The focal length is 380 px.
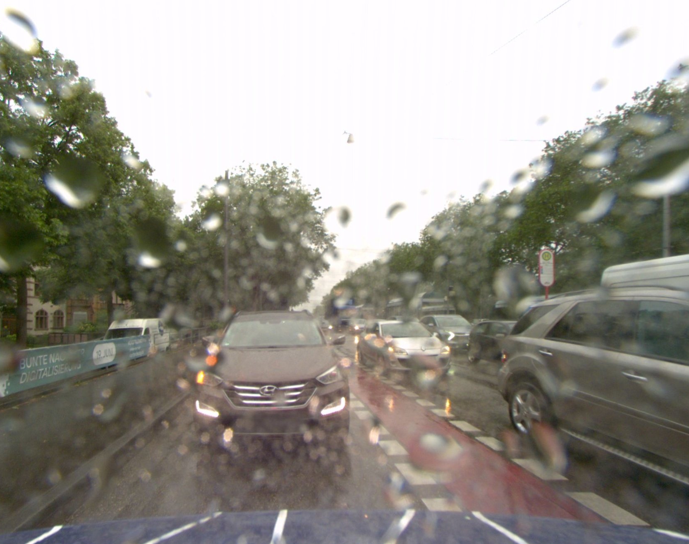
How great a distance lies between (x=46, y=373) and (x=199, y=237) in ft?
100

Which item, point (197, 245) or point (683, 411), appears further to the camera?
point (197, 245)

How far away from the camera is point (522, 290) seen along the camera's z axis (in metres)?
60.3

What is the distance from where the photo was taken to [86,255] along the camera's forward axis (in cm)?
1795

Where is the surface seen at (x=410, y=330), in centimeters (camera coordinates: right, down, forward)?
(157, 148, 973)

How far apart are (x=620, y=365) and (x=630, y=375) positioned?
10 centimetres

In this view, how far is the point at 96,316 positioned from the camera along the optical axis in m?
49.7

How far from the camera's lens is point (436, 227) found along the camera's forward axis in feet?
223

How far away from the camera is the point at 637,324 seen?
3.63m

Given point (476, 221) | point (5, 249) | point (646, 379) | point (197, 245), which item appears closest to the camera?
point (646, 379)

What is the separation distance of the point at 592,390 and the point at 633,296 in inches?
181

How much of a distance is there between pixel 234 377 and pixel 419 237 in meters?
78.6

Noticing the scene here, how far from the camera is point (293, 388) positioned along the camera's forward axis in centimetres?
386

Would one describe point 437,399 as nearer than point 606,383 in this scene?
No

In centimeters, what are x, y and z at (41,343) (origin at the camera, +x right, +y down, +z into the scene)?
(-2866, 651, 3098)

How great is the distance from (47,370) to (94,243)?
1483 centimetres

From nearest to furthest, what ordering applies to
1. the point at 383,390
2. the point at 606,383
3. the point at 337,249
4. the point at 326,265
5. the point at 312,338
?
the point at 606,383 → the point at 312,338 → the point at 383,390 → the point at 337,249 → the point at 326,265

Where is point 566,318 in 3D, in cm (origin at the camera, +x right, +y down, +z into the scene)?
(240, 55, 461)

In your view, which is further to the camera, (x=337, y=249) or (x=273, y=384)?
(x=337, y=249)

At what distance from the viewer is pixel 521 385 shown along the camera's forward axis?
4711 mm

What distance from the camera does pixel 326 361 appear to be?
4.71m

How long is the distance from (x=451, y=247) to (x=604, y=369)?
186ft

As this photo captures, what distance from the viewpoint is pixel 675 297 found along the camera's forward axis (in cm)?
673
